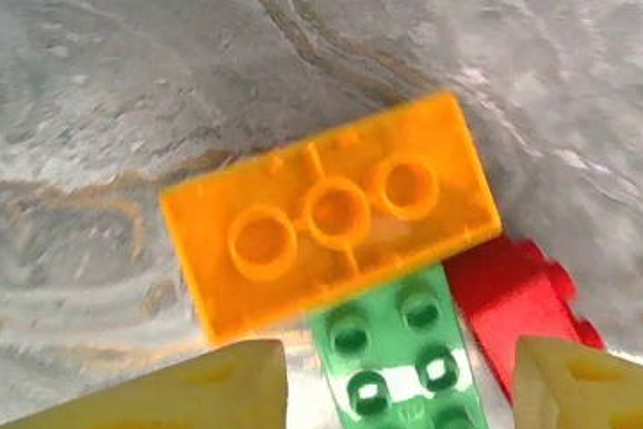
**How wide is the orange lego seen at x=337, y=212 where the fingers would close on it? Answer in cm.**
3.2 cm

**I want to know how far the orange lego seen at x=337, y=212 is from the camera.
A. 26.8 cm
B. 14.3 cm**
B

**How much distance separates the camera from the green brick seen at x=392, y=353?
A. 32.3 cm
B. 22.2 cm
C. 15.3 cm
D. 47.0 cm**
C

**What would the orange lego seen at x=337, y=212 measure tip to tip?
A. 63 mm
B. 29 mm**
A

